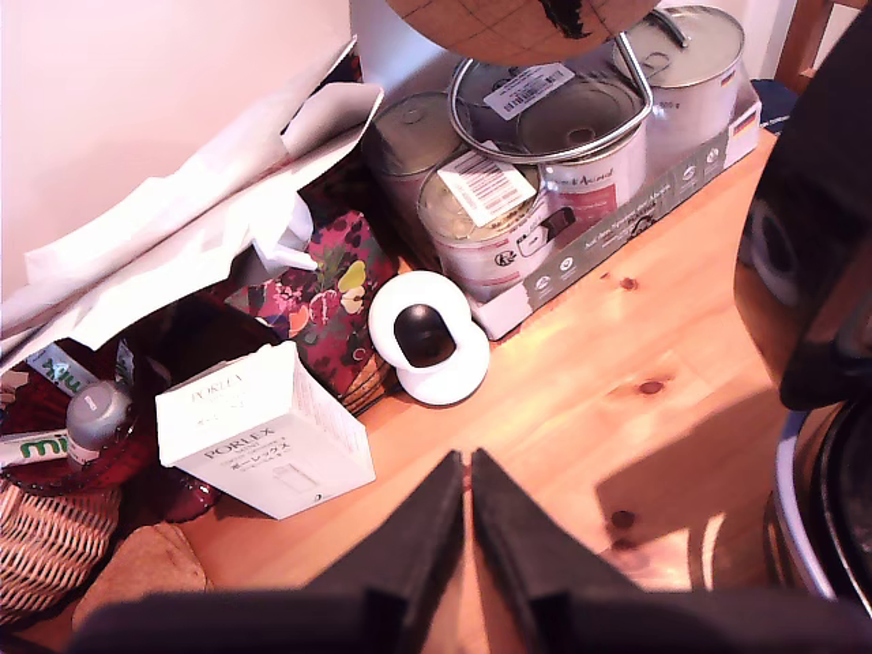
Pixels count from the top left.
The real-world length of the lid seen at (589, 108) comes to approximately 9 centimetres.
